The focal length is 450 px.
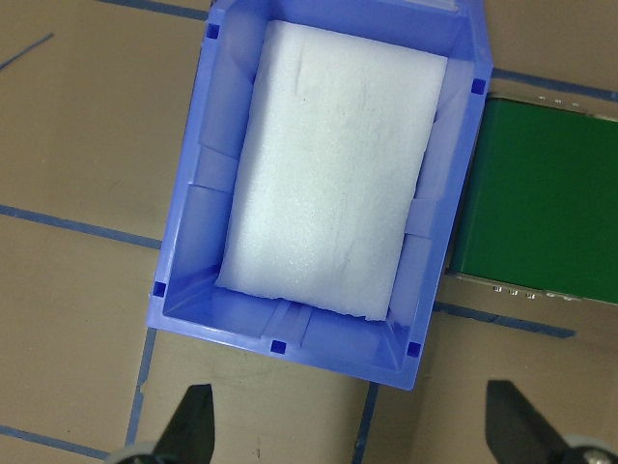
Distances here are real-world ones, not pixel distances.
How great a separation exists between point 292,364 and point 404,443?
0.463 feet

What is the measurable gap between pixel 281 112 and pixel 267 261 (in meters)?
0.142

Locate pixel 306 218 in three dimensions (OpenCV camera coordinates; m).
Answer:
(-0.005, -0.014, 0.425)

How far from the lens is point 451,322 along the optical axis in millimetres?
455

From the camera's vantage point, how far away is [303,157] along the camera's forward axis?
0.423 meters

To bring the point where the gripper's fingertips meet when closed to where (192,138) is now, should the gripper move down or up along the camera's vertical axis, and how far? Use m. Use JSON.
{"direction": "up", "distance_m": 0.126}

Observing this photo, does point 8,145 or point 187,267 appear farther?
point 8,145

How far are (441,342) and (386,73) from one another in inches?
10.62

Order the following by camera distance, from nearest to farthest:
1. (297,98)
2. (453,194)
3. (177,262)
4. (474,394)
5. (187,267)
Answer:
(453,194) → (177,262) → (187,267) → (297,98) → (474,394)

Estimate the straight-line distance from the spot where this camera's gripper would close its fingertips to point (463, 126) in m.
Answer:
0.221

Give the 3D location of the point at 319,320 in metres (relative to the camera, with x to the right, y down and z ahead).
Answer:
(0.007, 0.077, 0.400)

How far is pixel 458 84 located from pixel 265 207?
199 mm

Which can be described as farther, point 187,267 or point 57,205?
point 57,205

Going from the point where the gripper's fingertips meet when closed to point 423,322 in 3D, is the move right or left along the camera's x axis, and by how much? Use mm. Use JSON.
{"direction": "right", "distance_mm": 67}

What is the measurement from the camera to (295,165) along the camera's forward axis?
42.4 centimetres

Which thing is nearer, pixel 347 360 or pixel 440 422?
pixel 347 360

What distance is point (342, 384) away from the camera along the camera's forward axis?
0.464 metres

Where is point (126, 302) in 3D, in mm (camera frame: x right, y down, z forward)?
(-195, 72, 473)

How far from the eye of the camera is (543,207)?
1.225 ft

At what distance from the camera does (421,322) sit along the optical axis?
1.045ft

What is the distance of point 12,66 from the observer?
1.534 feet

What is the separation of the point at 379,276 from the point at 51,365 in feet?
1.190

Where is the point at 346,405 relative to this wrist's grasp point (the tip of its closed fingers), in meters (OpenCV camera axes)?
(0.023, 0.121, 0.305)

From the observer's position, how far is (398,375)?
12.62 inches

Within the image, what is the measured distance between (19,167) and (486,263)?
0.475 m

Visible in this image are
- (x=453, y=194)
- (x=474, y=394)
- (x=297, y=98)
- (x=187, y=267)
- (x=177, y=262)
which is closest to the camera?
(x=453, y=194)

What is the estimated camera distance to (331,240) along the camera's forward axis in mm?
425
